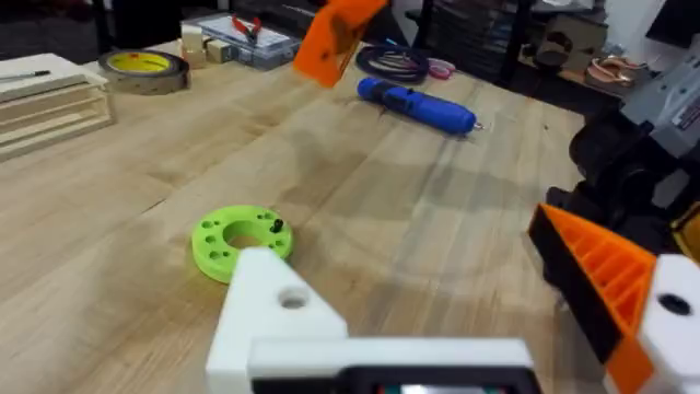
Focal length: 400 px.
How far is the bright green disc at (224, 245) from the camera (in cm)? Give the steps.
Real size ≈ 7.8 cm
Opposite edges: (195, 258), (275, 223)
Apparent size = √((275 − 195)² + (258 − 223)²) = 87 px
Distance from the camera = focal length × real size / apparent size = 400 × 7.8 / 87 = 35.9 cm
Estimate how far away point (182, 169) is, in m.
0.45
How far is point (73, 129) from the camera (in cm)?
45.3
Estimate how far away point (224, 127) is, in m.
0.54
